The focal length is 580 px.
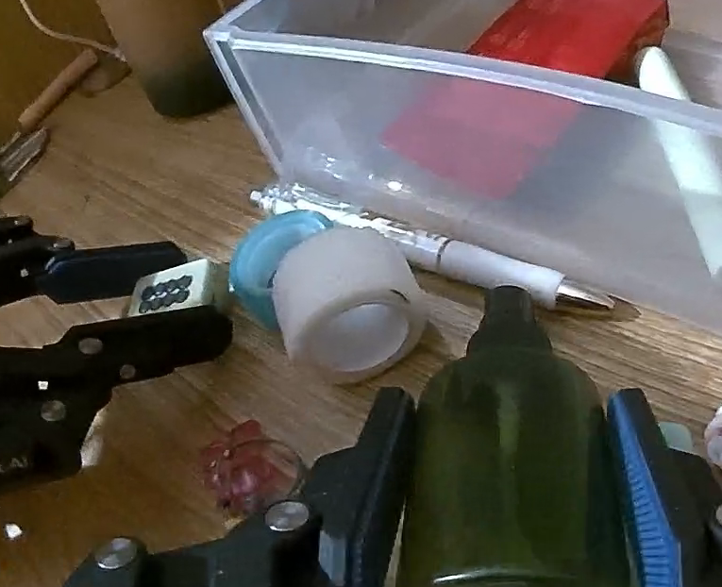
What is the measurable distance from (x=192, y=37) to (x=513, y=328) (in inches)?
8.88

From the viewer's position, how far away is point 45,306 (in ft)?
0.829

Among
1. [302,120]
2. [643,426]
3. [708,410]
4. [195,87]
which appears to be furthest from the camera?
[195,87]

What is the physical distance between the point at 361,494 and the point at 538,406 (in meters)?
0.036

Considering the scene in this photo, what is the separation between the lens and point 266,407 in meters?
0.176

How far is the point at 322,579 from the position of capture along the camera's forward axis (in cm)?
7.4

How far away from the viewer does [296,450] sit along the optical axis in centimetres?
16.4

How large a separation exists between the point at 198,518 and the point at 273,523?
0.094 metres

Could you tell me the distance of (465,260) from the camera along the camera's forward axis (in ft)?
0.562

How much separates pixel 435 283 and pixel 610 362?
0.199ft

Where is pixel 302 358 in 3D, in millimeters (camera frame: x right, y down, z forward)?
(-16, 17, 154)

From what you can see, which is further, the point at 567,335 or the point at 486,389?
the point at 567,335

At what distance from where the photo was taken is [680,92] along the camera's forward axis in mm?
171

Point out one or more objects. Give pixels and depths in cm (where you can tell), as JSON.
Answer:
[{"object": "pale tube", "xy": [695, 183], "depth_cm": 10.0}, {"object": "red box", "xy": [544, 60]}, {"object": "dark green bottle", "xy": [511, 485], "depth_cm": 8.7}]

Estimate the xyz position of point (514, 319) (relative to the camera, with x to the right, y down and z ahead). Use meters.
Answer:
(0.035, 0.006, 0.132)

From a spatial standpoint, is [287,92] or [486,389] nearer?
[486,389]

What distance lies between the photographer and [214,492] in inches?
6.46

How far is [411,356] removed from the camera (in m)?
0.169
